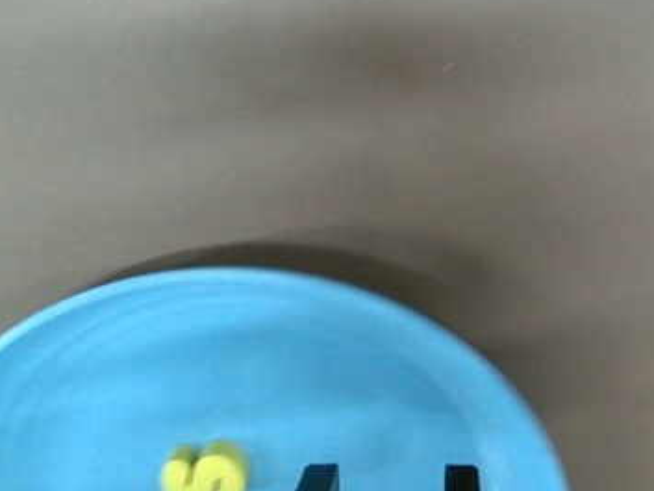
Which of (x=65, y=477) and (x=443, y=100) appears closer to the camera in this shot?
(x=443, y=100)

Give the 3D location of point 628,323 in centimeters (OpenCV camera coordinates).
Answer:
(9.5, 2.5, 21.5)

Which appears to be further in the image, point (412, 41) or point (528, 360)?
point (528, 360)

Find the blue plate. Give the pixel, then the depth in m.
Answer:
(58, 375), 0.221 m

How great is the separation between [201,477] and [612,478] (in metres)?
0.135

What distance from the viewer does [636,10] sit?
18.5 centimetres

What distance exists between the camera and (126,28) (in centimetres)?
19.8

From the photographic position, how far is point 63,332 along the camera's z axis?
21.1cm

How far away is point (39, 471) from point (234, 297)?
0.287 ft

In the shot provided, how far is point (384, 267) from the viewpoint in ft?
0.703

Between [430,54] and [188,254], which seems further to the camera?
[188,254]

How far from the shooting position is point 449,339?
0.628 ft

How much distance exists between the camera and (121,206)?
21.4 cm

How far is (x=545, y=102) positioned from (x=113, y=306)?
131mm

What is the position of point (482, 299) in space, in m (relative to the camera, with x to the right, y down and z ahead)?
(0.048, 0.016, 0.215)

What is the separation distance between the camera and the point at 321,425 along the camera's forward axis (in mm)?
227

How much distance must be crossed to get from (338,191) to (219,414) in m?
0.079

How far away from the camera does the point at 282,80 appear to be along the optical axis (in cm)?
19.9
